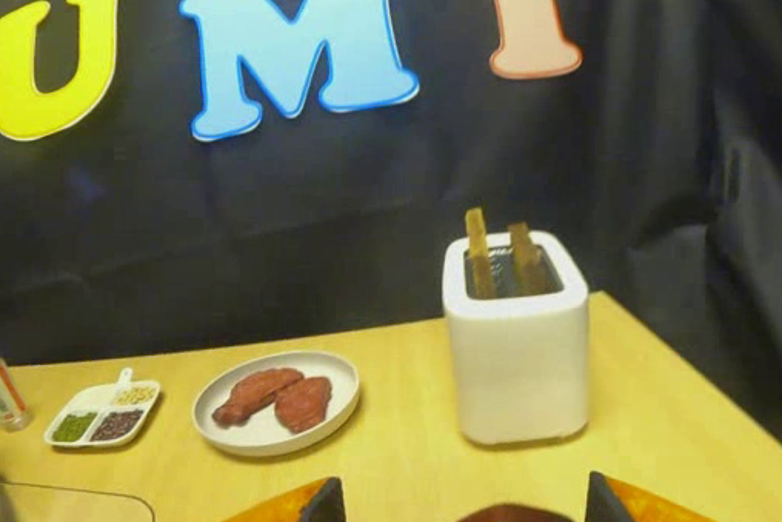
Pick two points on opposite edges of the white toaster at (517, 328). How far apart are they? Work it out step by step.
Actual span ≈ 10.7 cm
Endpoints: (448, 328), (588, 328)
Apparent span = 588 - 448 = 140 px
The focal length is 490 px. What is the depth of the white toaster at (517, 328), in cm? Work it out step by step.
Distance from the camera = focal length × actual span / apparent span = 490 × 10.7 / 140 = 37.5 cm
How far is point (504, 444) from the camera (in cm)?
42.4
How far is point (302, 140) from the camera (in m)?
0.694
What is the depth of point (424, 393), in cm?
52.5
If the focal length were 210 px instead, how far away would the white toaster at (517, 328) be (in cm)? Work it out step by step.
Distance from the camera = focal length × actual span / apparent span = 210 × 10.7 / 140 = 16.1 cm
